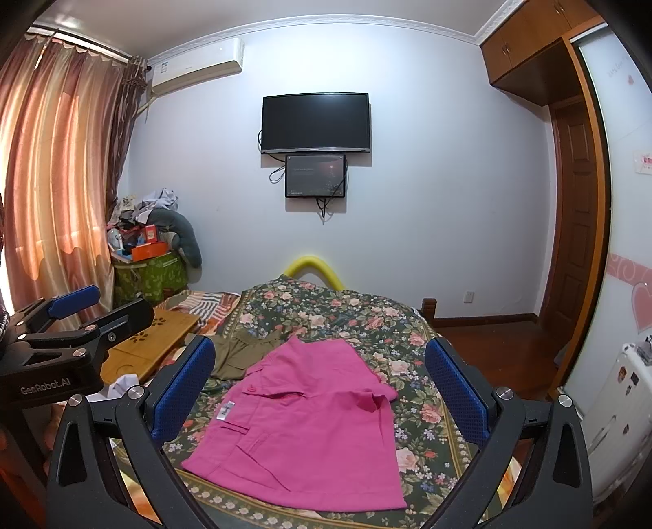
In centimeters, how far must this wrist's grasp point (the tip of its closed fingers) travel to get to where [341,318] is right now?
74.1

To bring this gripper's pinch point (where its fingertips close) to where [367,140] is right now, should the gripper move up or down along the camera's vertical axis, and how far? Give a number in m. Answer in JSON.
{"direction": "up", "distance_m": 0.877}

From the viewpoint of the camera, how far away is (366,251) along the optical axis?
1.720m

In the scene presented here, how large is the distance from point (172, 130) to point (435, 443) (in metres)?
2.398

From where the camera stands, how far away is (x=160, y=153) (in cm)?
163.8

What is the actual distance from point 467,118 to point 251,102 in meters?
1.611

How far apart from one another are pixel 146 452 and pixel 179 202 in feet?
6.813

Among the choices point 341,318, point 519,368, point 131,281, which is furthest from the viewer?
point 131,281

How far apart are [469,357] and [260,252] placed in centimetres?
165.8

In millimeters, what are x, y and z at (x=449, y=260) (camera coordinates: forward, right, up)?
(1689, 968, 71)

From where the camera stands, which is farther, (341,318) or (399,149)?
(399,149)

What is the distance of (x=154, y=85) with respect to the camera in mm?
1342

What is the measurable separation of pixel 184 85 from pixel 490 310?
128.09 inches

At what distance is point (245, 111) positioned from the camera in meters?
1.519

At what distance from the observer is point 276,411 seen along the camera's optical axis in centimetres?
41.0

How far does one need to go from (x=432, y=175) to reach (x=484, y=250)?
0.713 meters

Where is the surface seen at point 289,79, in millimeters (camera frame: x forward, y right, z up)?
(1427, -211, 1385)

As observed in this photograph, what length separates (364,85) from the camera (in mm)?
1401

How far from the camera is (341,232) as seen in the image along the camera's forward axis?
1699 mm

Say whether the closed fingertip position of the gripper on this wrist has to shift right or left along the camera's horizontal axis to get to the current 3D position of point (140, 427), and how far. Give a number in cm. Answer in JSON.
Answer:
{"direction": "left", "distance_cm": 5.3}

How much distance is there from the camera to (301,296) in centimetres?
96.7

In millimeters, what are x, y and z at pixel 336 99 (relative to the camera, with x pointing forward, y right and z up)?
(1392, 121, 1140)

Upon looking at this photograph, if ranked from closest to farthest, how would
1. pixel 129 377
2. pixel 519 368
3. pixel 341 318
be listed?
pixel 129 377
pixel 341 318
pixel 519 368

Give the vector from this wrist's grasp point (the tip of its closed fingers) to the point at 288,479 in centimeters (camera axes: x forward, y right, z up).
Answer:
(12.8, -4.3, -25.3)

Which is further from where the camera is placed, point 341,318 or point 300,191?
point 300,191

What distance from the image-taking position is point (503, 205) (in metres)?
1.531

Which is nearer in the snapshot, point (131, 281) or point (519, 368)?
point (519, 368)
